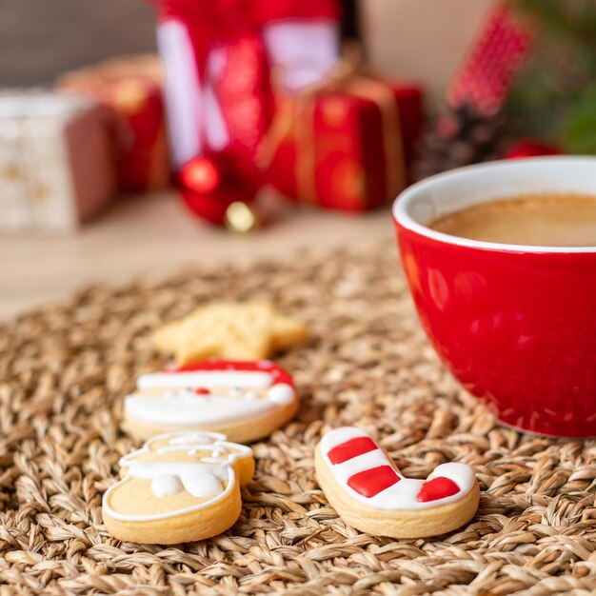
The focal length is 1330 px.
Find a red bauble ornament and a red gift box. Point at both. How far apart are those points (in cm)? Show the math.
Red bauble ornament: pixel (217, 185), depth ≈ 75.5 cm
Red gift box: pixel (346, 144), depth ≈ 76.7 cm
Gap in the image plane ≈ 7.7 cm
Depth gap = 76.7 - 75.5 = 1.2 cm
Total distance = √(gap in the image plane² + depth gap²) = √(7.7² + 1.2²) = 7.8 cm
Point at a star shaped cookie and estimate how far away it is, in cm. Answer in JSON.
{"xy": [228, 332], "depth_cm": 58.2}
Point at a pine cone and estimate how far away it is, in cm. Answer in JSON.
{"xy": [459, 141], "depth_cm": 76.9}
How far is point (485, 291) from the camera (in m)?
0.49
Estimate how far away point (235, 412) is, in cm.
52.3
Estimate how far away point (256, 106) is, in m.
0.80
